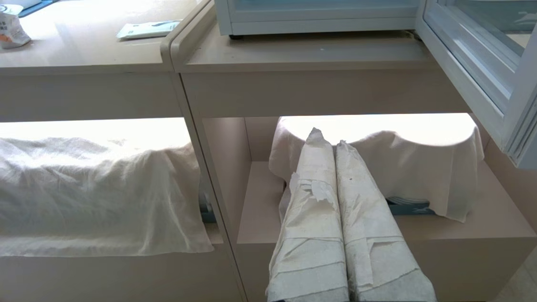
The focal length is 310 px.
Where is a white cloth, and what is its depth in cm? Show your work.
Position in the image: (420, 149)
Endpoints: (277, 125), (476, 170)
Span in the image = √((476 − 277)² + (170 − 125)²) = 204 px
Actual span ≈ 53.2 cm
Distance from the camera = focal length × actual span / span in the image = 310 × 53.2 / 204 = 80.8 cm
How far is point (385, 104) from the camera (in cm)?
55.5
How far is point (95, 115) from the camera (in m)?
0.556
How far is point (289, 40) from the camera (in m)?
0.556
